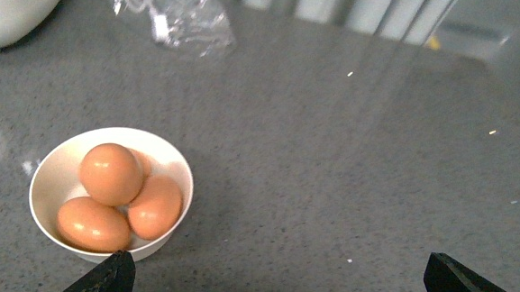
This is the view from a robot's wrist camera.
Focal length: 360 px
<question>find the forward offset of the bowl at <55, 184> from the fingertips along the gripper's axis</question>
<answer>About 6.7 inches, forward only.</answer>
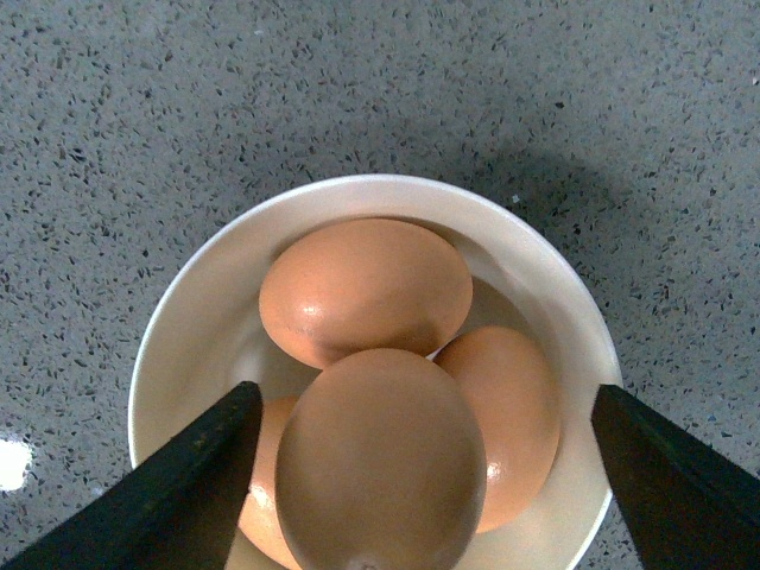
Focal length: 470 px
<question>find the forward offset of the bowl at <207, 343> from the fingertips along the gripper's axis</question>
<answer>About 1.2 inches, forward only.</answer>
